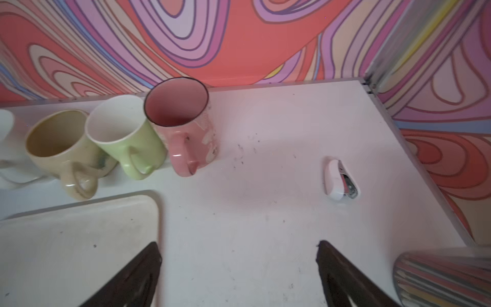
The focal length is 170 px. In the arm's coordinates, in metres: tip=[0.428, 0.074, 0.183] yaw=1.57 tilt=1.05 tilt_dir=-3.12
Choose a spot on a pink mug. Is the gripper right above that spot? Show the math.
Pink mug: at (174, 100)
Where the gripper would land: (238, 264)
Error right in the picture ≈ -0.091 m
Error up in the picture ≈ 0.195 m
Picture right, in the arm's axes = (cos(yaw), sin(yaw)) = (cos(1.57), sin(1.57)) = (0.001, 1.000)
Picture up, in the arm's axes = (-sin(yaw), cos(yaw)) = (-1.000, 0.001)
Move = error right × picture right + error up × picture up = -0.091 × (0.001, 1.000) + 0.195 × (-1.000, 0.001) = (-0.195, -0.091) m
Target = tip + move = (0.428, 0.074) + (-0.195, -0.091) = (0.233, -0.017) m
Length of the move = √((-0.195)² + (-0.091)²) = 0.215 m
Lined up (within 0.02 m)? 0.215 ≥ 0.02, so no
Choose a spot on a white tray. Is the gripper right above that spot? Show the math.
White tray: at (65, 250)
Where the gripper would land: (238, 264)
Error right in the picture ≈ -0.250 m
Error up in the picture ≈ 0.018 m
Picture right, in the arm's axes = (cos(yaw), sin(yaw)) = (cos(1.57), sin(1.57)) = (0.001, 1.000)
Picture up, in the arm's axes = (-sin(yaw), cos(yaw)) = (-1.000, 0.001)
Move = error right × picture right + error up × picture up = -0.250 × (0.001, 1.000) + 0.018 × (-1.000, 0.001) = (-0.018, -0.250) m
Target = tip + move = (0.428, 0.074) + (-0.018, -0.250) = (0.410, -0.176) m
Length of the move = √((-0.018)² + (-0.250)²) = 0.251 m
Lined up (within 0.02 m)? 0.251 ≥ 0.02, so no
